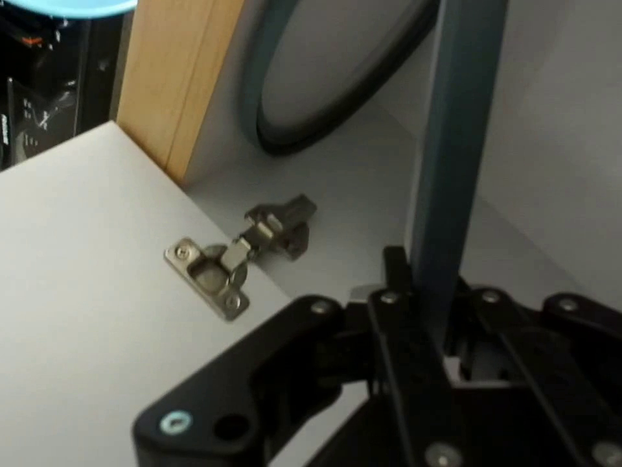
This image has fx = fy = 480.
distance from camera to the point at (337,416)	31.5 cm
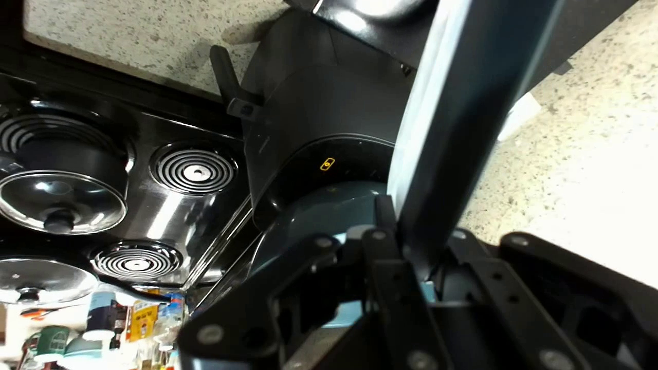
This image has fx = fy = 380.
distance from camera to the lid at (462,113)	9.0 cm
